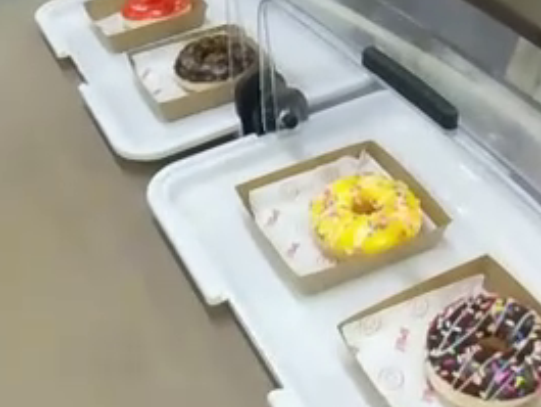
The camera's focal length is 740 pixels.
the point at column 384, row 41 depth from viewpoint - 52.0 centimetres
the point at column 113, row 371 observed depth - 55.0 centimetres
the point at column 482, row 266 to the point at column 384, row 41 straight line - 18.7 centimetres
